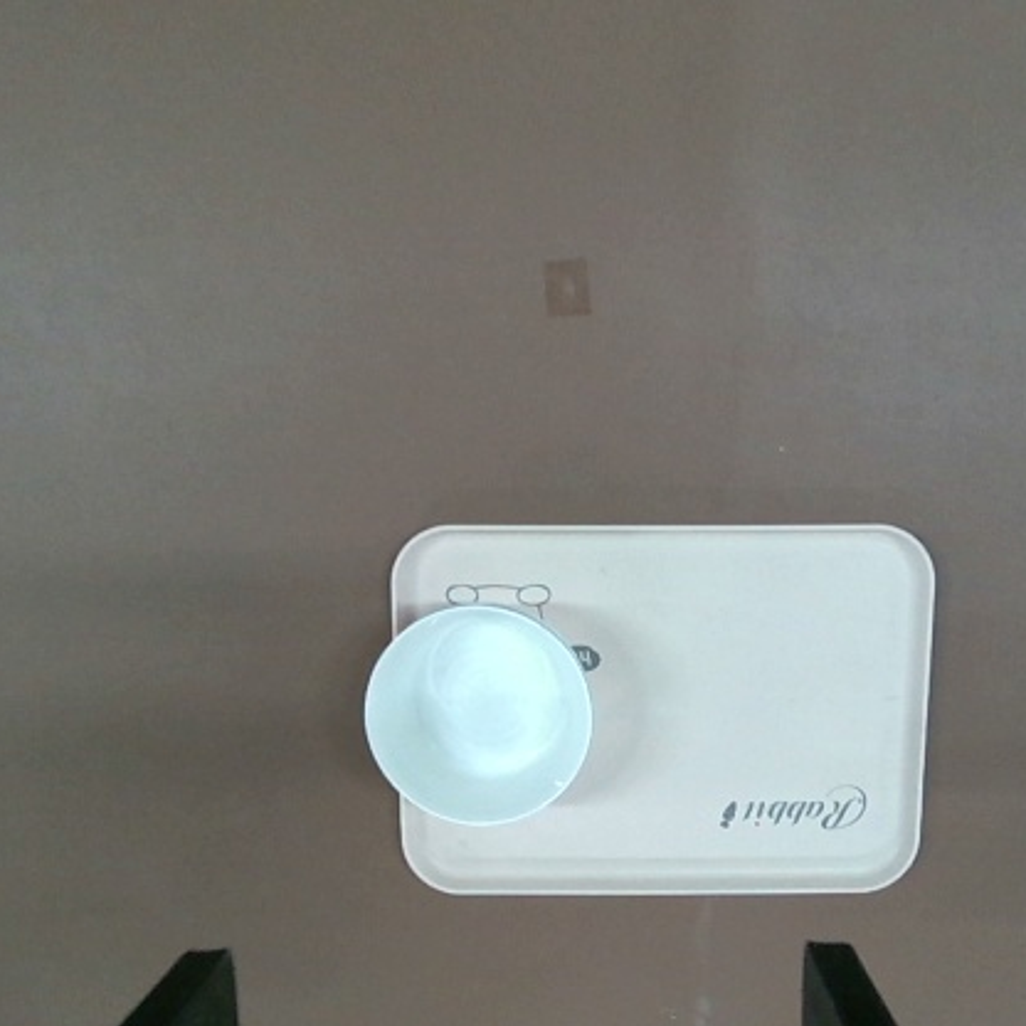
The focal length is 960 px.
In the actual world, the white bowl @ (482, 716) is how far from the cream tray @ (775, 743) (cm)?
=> They're about 17.2 centimetres apart.
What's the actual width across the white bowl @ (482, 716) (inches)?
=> About 4.7 inches across.
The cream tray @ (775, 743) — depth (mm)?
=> Maybe 562 millimetres.
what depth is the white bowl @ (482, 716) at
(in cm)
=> Somewhere near 54.4 centimetres.
